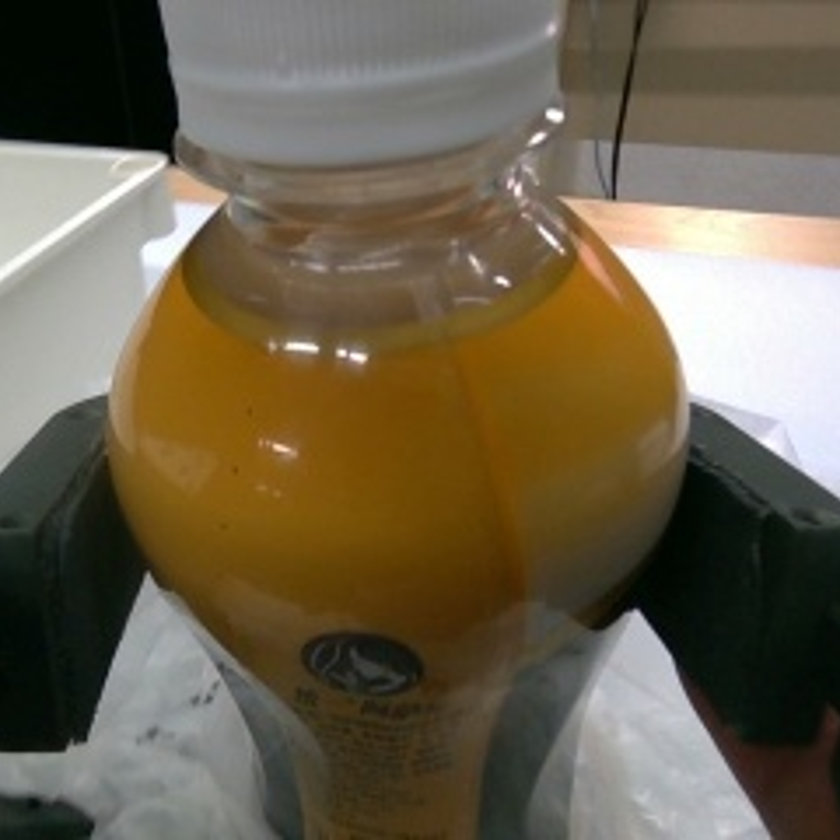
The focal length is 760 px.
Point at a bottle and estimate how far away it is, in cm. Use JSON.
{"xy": [400, 393], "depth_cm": 6.4}
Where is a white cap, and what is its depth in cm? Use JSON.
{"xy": [323, 82], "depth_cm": 5.8}
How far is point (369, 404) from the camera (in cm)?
6.4
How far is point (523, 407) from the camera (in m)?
0.065
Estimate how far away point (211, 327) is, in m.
0.072
